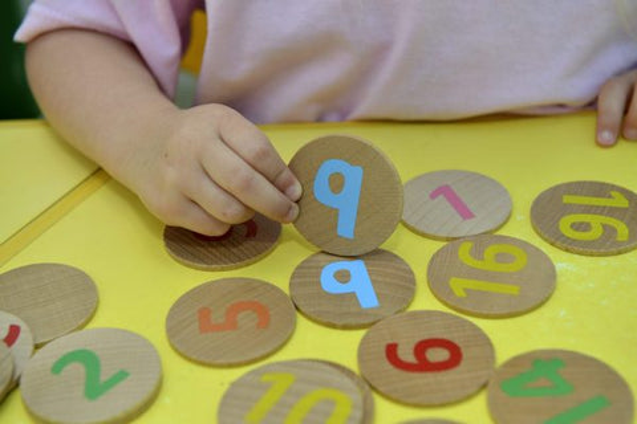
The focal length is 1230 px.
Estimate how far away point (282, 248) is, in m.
0.52
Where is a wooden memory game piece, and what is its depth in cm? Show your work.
Location: (347, 195)
Edge pixels: (327, 135), (366, 252)
Apparent size = sqrt((366 - 327)**2 + (252 - 135)**2) = 123 px
Actual size ~ 5.1 cm
Depth = focal length * actual size / apparent size = 1230 * 5.1 / 123 = 51.0 cm
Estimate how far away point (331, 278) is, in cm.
49.5
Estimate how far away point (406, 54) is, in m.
0.61
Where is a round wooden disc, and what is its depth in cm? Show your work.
Location: (426, 358)
Edge pixels: (358, 355), (494, 359)
Apparent size = sqrt((494 - 358)**2 + (359 - 355)**2) = 136 px
Actual size ~ 4.9 cm
Depth = focal length * actual size / apparent size = 1230 * 4.9 / 136 = 44.3 cm
